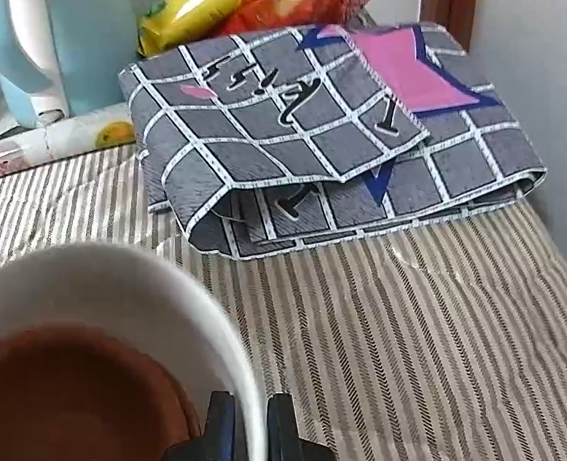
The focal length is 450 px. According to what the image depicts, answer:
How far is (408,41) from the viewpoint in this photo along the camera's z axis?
1.075 feet

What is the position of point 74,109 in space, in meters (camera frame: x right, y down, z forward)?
(-0.180, -0.112, 0.355)

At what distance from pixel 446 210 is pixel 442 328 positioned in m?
0.092

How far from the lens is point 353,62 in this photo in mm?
309

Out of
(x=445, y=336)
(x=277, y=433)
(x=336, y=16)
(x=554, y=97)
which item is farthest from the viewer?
(x=554, y=97)

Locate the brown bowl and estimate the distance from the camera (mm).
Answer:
[58, 412], 111 mm

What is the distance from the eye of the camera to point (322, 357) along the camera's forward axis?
0.723ft

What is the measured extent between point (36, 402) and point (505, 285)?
253mm

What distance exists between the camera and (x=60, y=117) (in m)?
0.349

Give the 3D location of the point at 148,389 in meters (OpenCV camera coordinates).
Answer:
(-0.037, 0.043, 0.113)

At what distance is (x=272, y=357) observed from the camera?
0.221m

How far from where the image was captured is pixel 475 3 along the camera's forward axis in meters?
0.472

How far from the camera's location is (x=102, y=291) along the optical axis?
0.437 ft

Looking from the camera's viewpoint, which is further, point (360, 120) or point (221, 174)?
point (360, 120)

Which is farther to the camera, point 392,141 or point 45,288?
point 392,141

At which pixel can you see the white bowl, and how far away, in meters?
[95,288], 0.133 meters

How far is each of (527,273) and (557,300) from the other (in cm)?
2.7

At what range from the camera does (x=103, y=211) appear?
0.988ft

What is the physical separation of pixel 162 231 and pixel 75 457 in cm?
19.1
